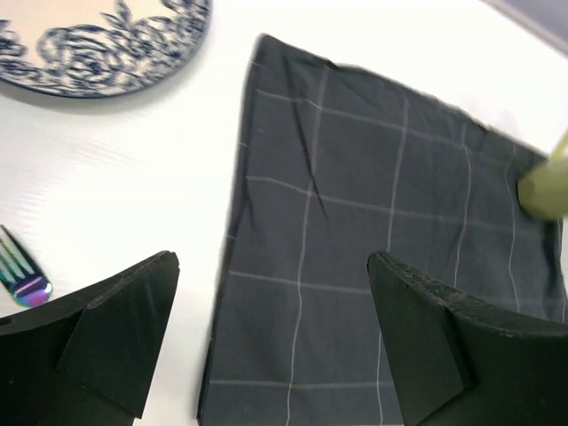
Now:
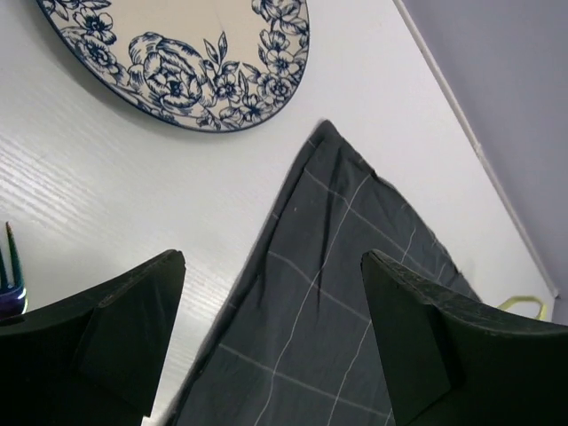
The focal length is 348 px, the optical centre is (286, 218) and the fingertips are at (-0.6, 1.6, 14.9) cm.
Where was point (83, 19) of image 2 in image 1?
out of view
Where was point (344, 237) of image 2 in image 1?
[327, 138]
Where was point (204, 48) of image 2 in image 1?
[104, 20]
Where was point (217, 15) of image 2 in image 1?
out of view
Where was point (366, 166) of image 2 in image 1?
[319, 59]
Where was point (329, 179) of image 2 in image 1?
[286, 89]
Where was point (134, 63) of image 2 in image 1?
[49, 61]
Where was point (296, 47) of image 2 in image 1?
out of view
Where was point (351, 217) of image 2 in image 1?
[326, 117]
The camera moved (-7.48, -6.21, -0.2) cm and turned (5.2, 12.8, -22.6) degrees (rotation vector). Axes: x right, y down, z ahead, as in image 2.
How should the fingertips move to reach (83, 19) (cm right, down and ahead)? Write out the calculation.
Same point in image 1: out of view, so can't triangulate
Depth by eye: about 21.5 cm
Right of the camera: about -12.7 cm
Down from the camera: about -12.4 cm
From the fingertips = (right, down, depth) - fingertips = (-12.7, -12.4, 21.5) - (-0.6, 1.6, 14.9) = (-12.1, -14.0, 6.6) cm
Would closing now pinch that exact spot? no
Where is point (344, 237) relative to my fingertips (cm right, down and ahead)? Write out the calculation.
Same point in image 1: (327, 138)
Lens distortion: small
Corrected for the turn = (327, 138) rotated by (-5.2, -12.8, 22.6) degrees = (272, 177)
Shift in x = 272 - 344 = -72 px
Pixels from centre = 272 - 286 = -14 px
Depth = (focal length * move right - pixels from centre * move ahead) / shift = (348 * (-7.48) - (-14) * (-0.2)) / (-72) = (-2603.04 - 2.8) / (-72) = -2605.84 / (-72) = 36.2 cm
Right of the camera = (x - centre x) * depth / focal length = (344 - 286) * 36.2 / 348 = 6.0 cm
Down from the camera = (y - centre y) * depth / focal length = (237 - 218) * 36.2 / 348 = 2.0 cm
From the fingertips = (right, down, depth) - fingertips = (6.0, 2.0, 36.2) - (-0.6, 1.6, 14.9) = (6.6, 0.4, 21.3) cm
Would closing now pinch that exact spot? no
